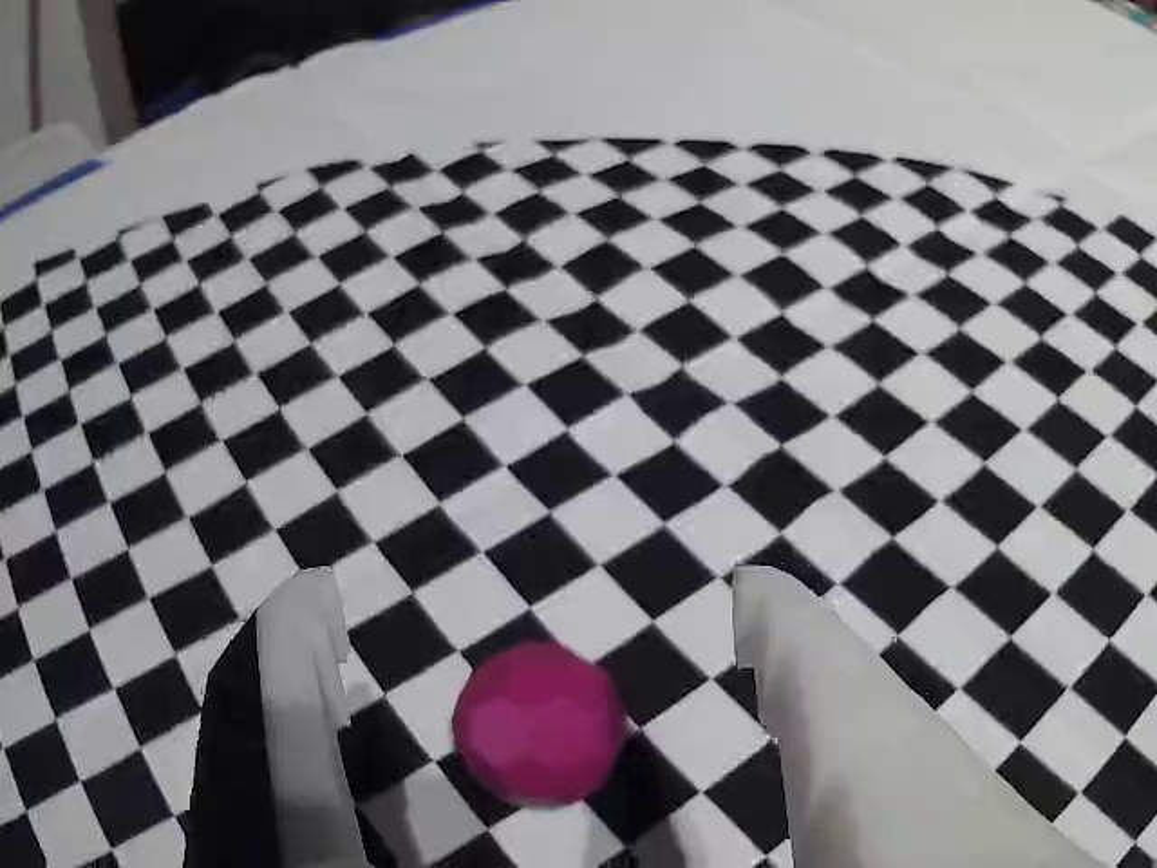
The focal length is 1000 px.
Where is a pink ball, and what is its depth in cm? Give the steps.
Position in the image: (539, 722)
Opposite edges: (465, 689), (614, 764)
Span in the image = sqrt((614 - 465)^2 + (764 - 689)^2) = 167 px
Actual span ≈ 3.2 cm
Distance = focal length * actual span / span in the image = 1000 * 3.2 / 167 = 19.2 cm
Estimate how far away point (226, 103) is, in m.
0.424
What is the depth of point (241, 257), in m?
0.329
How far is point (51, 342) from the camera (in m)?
0.300
